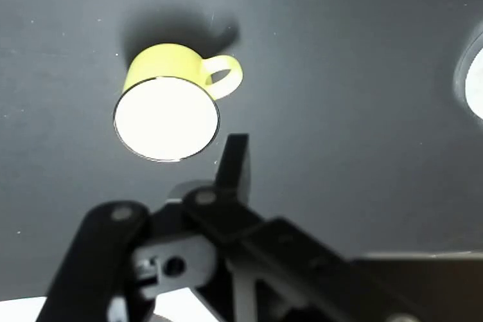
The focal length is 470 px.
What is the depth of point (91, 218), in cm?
10.6
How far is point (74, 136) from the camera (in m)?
0.530
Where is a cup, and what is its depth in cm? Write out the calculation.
Position in the image: (167, 114)
Opposite edges: (155, 160), (193, 51)
Span in the image = √((193 - 155)² + (160 - 51)²) = 115 px
Actual span ≈ 11.5 cm
Distance from the camera = focal length · actual span / span in the image = 470 · 11.5 / 115 = 47.0 cm
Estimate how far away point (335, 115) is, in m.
0.582
